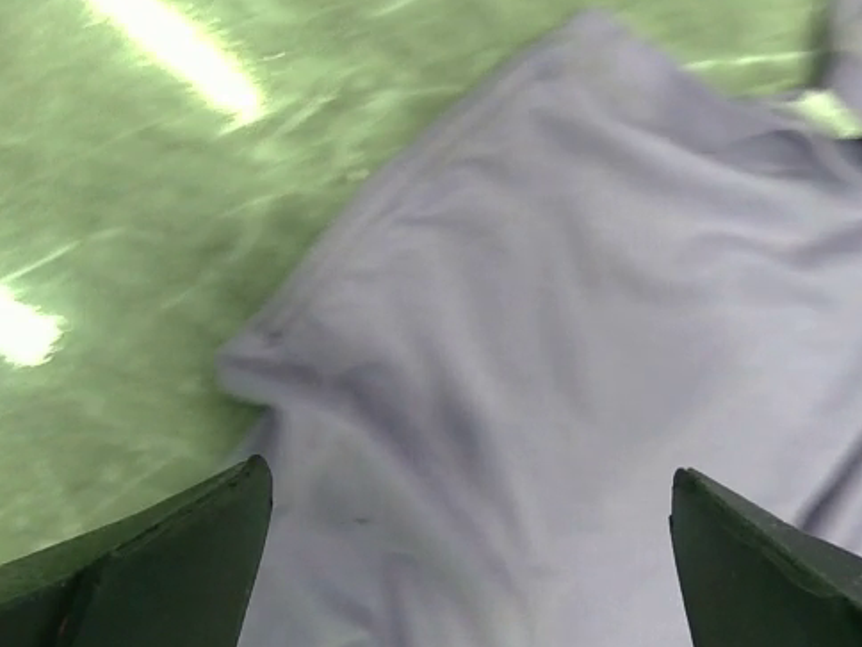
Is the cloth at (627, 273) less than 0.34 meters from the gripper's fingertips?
Yep.
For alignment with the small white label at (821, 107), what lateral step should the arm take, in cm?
Right by 13.2 centimeters.
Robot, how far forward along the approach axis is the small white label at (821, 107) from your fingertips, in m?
0.182 meters.
